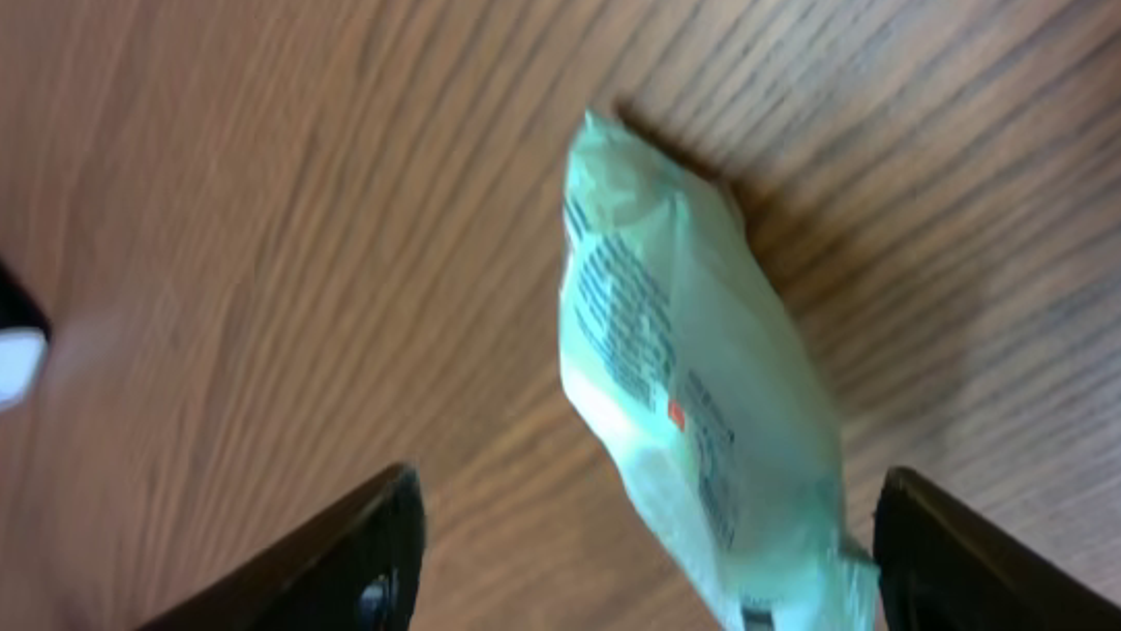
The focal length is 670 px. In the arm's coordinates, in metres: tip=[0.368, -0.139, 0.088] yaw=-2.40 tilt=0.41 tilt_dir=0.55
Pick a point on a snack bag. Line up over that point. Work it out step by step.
Snack bag: pixel (695, 392)
Where the gripper would land: (745, 344)
Offset right in the image ≈ -0.007 m
Offset up in the image ≈ -0.007 m
Image right, in the arm's axes = (cos(yaw), sin(yaw)) = (cos(-2.40), sin(-2.40)) = (-0.737, -0.675)
Image up, in the arm's axes = (-sin(yaw), cos(yaw)) = (0.675, -0.737)
Move = offset right × image right + offset up × image up = -0.007 × (-0.737, -0.675) + (-0.007) × (0.675, -0.737) = (0.000, 0.010) m
New position = tip + move = (0.368, -0.139) + (0.000, 0.010) = (0.368, -0.129) m
Distance to move = √(0.000² + 0.010²) = 0.010 m
Already lined up (within 0.02 m)? 0.010 < 0.02, so yes
